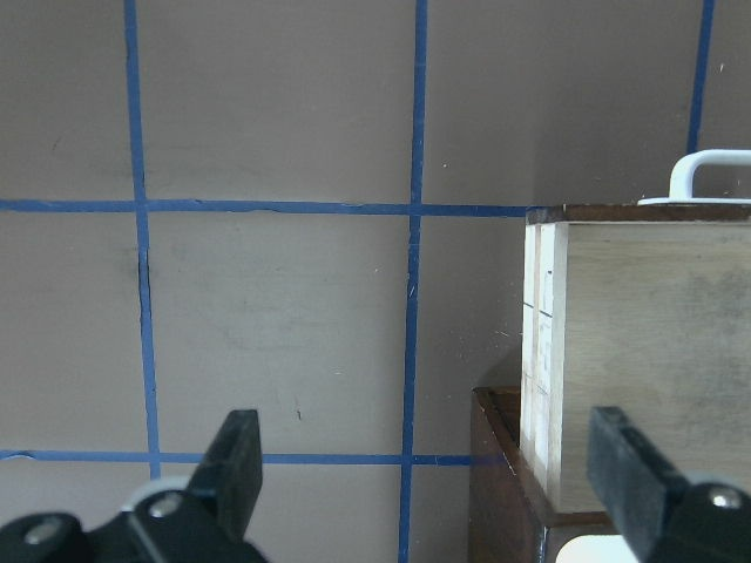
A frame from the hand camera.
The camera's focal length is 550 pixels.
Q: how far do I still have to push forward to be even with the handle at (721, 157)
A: 22 cm
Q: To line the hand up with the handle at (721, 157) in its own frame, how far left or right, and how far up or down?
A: 20 cm to the right and 8 cm up
